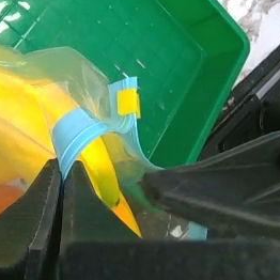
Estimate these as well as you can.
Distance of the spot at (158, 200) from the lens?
Approx. 15.1 cm.
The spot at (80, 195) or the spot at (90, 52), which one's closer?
The spot at (80, 195).
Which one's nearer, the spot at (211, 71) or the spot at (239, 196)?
The spot at (239, 196).
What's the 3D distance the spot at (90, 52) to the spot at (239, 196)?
Approx. 32.5 cm.
